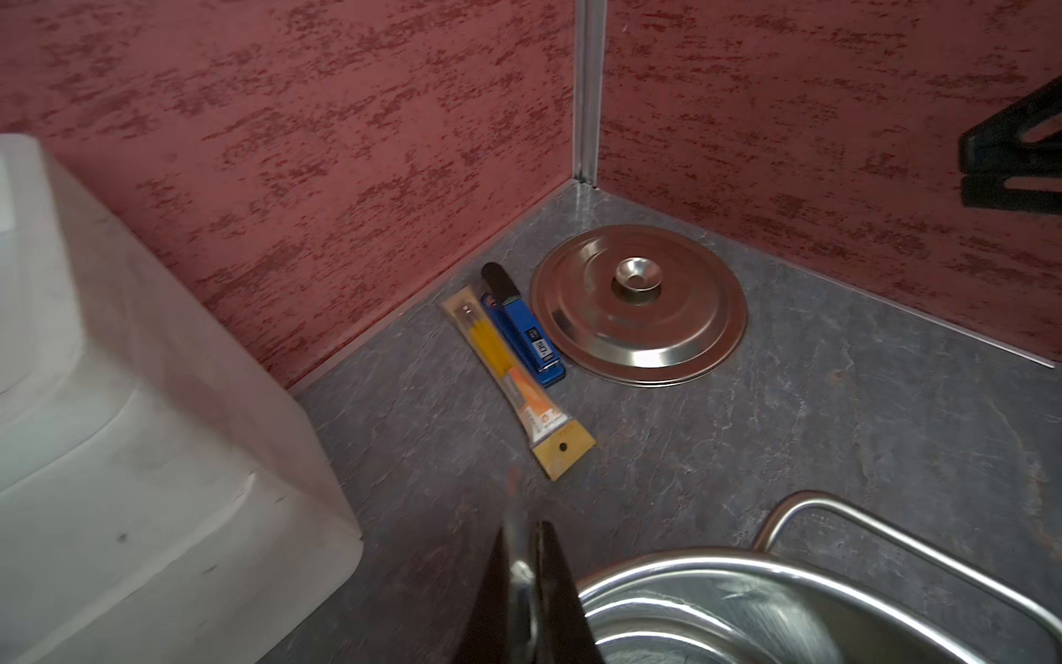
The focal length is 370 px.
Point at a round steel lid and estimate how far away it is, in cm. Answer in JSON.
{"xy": [636, 298], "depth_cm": 44.8}
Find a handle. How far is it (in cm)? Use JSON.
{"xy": [949, 563], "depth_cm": 14.6}
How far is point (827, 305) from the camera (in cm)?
44.6
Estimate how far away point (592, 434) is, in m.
0.37
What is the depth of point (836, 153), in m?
0.46
